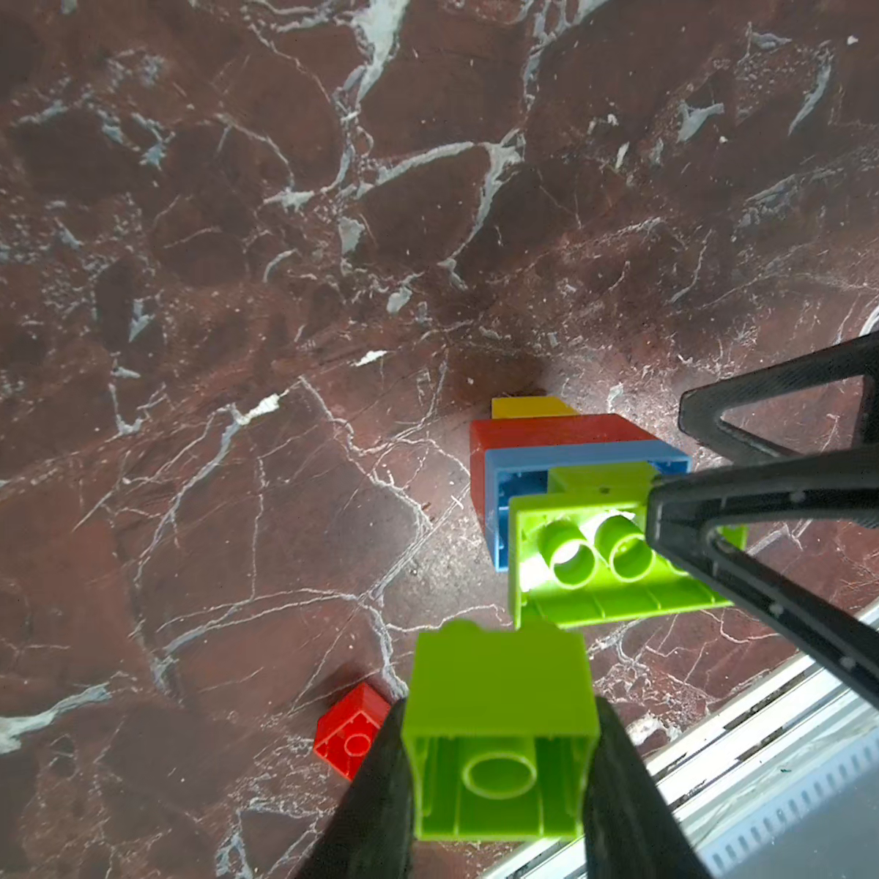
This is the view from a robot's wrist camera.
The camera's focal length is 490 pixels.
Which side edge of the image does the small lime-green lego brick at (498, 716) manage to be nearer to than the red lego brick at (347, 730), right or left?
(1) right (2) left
1
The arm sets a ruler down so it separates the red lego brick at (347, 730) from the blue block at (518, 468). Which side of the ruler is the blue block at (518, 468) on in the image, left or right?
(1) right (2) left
1
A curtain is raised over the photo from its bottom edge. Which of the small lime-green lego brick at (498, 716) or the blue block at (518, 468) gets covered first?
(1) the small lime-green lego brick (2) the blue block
1
